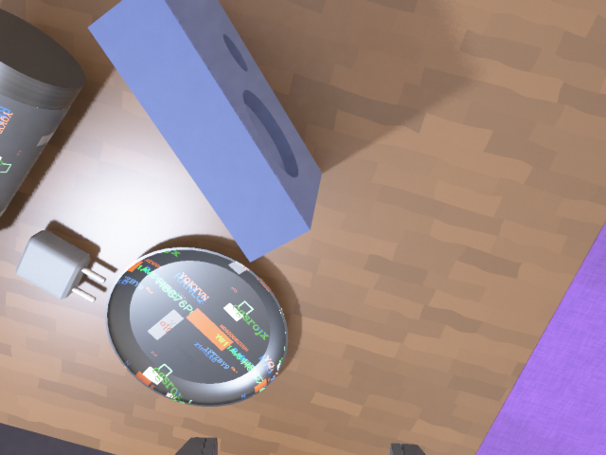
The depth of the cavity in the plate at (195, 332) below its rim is 9 millimetres.
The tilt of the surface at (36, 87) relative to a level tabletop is 49 degrees.
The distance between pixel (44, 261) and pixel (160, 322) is 89 millimetres.
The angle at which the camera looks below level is 68 degrees.
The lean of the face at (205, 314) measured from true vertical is 90 degrees.
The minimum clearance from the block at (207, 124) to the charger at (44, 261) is 136 millimetres.
